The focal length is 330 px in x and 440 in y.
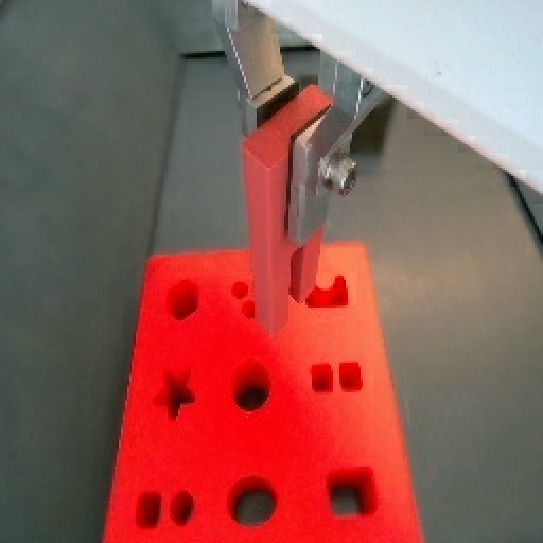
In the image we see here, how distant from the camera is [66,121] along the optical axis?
379mm

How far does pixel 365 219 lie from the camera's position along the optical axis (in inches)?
17.20

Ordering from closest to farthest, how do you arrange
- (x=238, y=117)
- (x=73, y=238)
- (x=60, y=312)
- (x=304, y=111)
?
(x=304, y=111)
(x=60, y=312)
(x=73, y=238)
(x=238, y=117)

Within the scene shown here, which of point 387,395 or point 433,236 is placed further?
point 433,236

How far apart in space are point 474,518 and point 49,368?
38.2 cm

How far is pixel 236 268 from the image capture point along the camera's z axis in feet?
1.13

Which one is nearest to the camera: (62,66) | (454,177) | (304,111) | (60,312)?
(304,111)

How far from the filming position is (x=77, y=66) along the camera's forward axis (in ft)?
1.36

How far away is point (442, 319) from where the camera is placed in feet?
1.21

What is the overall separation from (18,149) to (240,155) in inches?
10.75

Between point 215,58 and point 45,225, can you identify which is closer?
point 45,225

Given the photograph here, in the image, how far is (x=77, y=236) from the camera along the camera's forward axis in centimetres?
34.7

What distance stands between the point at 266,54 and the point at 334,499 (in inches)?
10.77

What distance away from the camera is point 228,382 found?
291mm

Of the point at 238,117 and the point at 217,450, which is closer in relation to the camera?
the point at 217,450

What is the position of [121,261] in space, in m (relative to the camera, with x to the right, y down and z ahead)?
(-0.165, -0.010, 0.381)

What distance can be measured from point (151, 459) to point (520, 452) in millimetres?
332

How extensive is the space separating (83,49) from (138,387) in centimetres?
34.9

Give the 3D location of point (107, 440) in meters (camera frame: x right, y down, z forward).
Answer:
(-0.148, 0.117, 0.309)

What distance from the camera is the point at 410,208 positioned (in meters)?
0.44

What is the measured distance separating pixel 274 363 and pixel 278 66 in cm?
21.1

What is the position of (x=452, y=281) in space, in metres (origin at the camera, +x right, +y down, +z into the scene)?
(0.223, 0.006, 0.392)

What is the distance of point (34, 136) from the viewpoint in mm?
345
